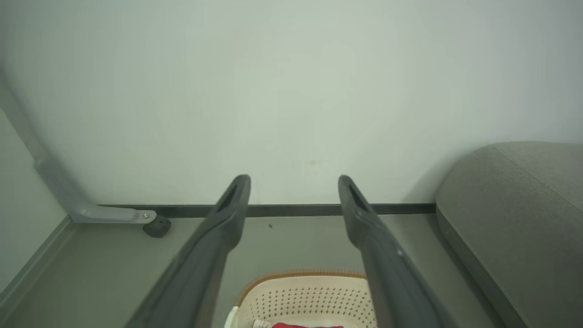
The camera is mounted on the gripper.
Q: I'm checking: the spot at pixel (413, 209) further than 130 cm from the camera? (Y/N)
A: N.
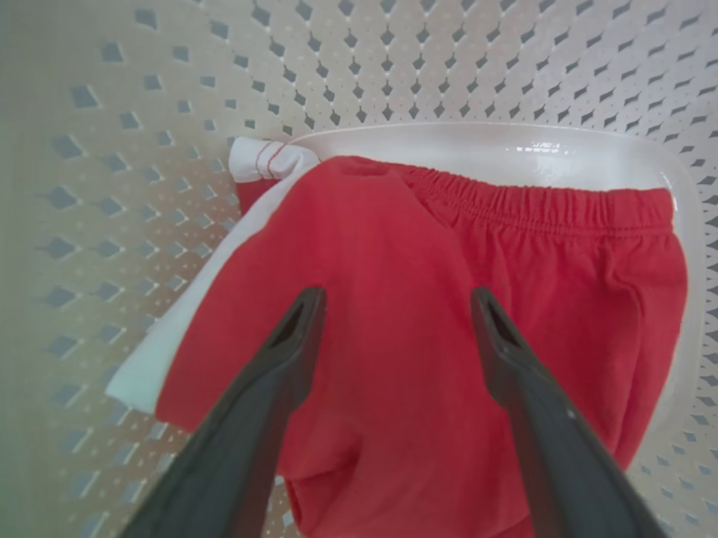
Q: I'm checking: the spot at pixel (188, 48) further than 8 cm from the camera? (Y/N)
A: Y.
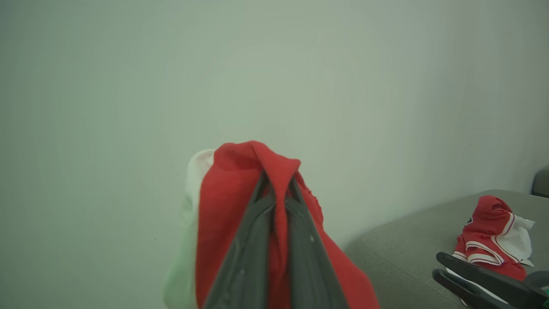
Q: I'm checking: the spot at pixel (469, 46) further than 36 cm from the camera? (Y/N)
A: Y.
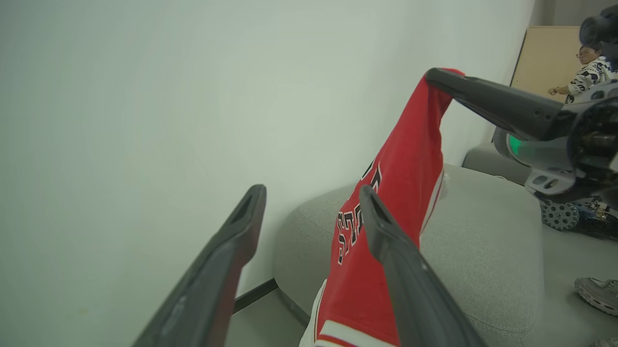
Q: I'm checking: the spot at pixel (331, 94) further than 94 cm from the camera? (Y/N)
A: N.
